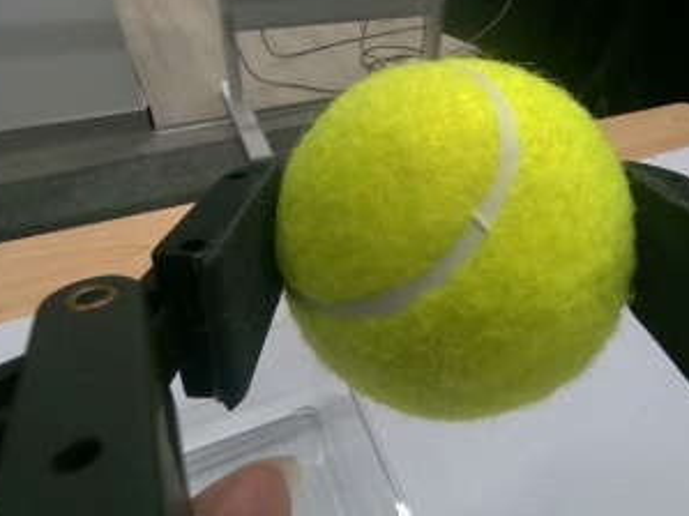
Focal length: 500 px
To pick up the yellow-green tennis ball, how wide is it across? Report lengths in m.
0.065 meters
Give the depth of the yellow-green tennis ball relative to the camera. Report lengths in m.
0.078 meters
